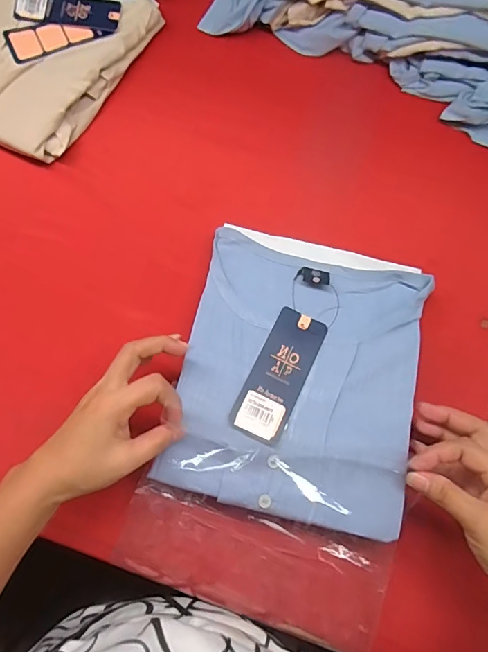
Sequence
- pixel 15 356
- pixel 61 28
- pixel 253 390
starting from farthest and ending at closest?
1. pixel 61 28
2. pixel 15 356
3. pixel 253 390

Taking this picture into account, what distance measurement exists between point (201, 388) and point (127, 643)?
0.183 meters

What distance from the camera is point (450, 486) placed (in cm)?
34.3

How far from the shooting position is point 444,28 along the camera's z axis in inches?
18.95

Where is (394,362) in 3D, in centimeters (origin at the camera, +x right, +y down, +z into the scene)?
(13.5, 3.1, 40.7)

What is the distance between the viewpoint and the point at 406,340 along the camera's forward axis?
415mm

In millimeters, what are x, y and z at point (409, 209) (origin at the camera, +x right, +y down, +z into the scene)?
(188, -135, 510)

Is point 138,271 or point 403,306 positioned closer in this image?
point 403,306

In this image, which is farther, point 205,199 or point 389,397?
point 205,199

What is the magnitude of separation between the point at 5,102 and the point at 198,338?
35.4cm

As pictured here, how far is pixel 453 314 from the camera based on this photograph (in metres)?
0.472

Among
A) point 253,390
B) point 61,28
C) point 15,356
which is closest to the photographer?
point 253,390

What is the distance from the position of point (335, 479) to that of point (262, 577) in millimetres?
112

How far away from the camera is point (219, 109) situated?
1.736ft

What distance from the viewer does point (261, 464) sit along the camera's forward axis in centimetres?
36.9

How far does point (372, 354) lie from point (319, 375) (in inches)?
2.10

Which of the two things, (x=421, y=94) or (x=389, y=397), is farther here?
(x=421, y=94)

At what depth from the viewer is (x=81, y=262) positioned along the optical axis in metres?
0.487

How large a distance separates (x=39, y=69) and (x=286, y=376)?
444 millimetres

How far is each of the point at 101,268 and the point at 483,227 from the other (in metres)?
0.421

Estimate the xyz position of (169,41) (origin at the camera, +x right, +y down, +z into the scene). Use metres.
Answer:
(-0.095, -0.358, 0.534)

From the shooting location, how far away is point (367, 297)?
1.403 feet

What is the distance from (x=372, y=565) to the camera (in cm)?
38.5
